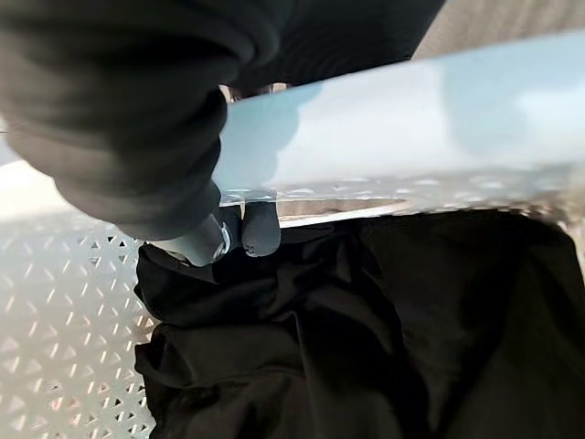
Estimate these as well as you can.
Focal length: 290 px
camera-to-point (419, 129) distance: 0.063 m.
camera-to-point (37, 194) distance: 0.117 m.
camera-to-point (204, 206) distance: 0.074 m.
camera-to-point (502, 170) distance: 0.069 m.
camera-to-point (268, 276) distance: 0.213 m.
